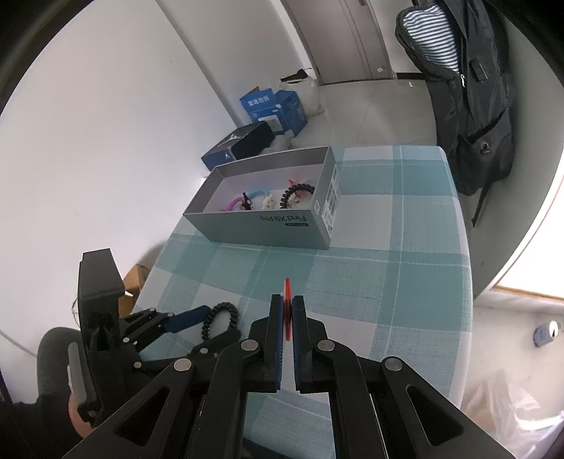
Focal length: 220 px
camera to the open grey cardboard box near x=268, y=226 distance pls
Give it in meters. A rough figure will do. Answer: Roughly 0.22 meters from the viewpoint.
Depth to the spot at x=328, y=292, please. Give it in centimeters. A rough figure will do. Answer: It's 20 centimeters away.
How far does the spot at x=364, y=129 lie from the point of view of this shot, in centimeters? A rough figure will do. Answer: Roughly 110 centimeters.
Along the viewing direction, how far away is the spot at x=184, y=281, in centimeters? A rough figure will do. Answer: That's 28 centimeters.
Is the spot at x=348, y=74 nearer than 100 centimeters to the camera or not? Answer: No
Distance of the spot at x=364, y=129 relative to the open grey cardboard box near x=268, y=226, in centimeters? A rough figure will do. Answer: approx 120 centimeters
